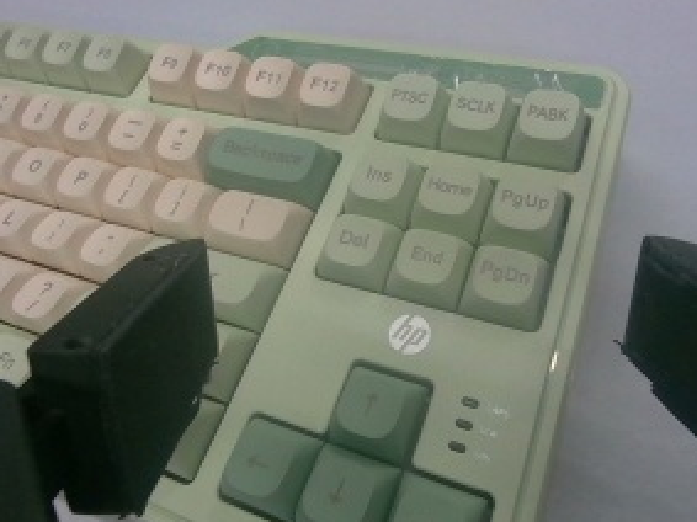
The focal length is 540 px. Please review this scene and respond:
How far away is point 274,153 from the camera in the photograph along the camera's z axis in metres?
0.152

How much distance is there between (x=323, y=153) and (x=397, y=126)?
0.022 metres

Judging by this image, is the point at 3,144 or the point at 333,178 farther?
the point at 3,144

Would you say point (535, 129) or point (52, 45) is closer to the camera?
point (535, 129)

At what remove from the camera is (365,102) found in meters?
0.161

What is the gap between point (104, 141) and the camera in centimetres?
17.4

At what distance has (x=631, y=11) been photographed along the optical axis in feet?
0.672

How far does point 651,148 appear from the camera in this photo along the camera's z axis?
6.69 inches

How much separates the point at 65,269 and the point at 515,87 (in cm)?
13.8

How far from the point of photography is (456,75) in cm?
15.7

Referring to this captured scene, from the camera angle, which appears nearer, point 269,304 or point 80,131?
point 269,304

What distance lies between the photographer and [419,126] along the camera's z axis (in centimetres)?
14.6

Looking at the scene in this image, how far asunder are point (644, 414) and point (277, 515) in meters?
0.092

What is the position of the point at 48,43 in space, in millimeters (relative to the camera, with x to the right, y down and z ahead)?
(-107, -78, 199)

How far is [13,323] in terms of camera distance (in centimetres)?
15.1

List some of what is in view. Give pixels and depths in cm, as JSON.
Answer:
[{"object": "keyboard", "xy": [269, 161], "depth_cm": 15.1}]

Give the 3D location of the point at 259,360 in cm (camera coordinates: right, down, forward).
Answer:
(-2.1, 2.4, 13.1)

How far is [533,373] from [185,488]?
81mm
